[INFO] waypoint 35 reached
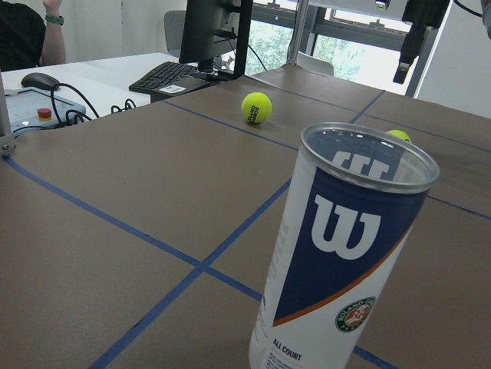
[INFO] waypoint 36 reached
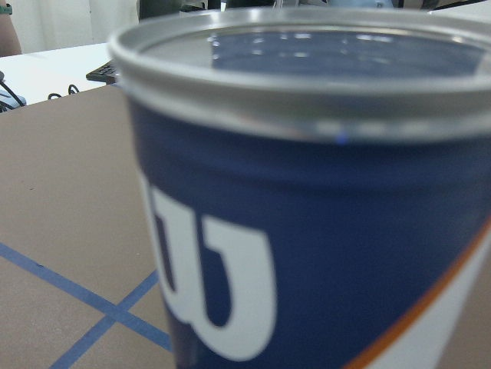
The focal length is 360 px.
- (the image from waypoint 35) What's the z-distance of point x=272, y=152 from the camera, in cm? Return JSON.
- {"value_cm": 69.5}
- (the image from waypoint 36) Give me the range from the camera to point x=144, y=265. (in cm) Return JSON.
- {"value_cm": 30.1}
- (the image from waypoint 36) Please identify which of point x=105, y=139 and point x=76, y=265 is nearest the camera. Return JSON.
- {"value": "point x=76, y=265"}
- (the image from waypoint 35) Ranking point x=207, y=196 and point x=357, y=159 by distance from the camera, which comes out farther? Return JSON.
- {"value": "point x=207, y=196"}
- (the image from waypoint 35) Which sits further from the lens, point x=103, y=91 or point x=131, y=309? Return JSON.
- {"value": "point x=103, y=91"}
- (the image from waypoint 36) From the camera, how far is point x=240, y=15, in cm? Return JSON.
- {"value_cm": 24.5}
